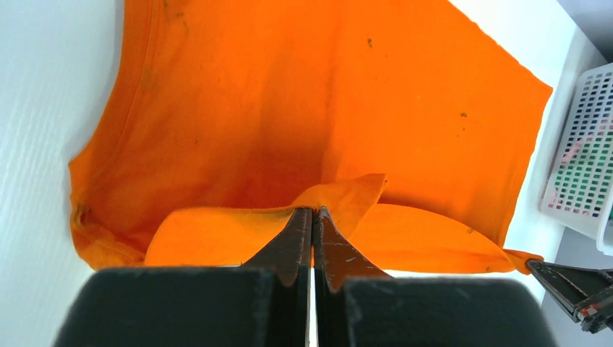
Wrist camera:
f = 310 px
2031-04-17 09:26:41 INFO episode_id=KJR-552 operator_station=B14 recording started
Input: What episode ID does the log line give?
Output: The episode ID is KJR-552.
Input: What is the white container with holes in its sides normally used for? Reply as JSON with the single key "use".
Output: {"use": "holding and storing small items"}
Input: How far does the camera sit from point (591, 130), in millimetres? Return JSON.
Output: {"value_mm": 539}
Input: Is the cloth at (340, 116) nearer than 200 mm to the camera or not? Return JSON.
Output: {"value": false}
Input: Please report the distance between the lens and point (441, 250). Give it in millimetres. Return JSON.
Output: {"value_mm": 419}
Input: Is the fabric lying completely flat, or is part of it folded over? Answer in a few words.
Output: Partly folded over
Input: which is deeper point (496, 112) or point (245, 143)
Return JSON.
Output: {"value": "point (496, 112)"}
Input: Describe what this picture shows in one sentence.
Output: A gripper holds the edge of a bright orange piece of fabric on a white surface, with a second gripper at the fabric's right corner and a white plastic basket nearby.
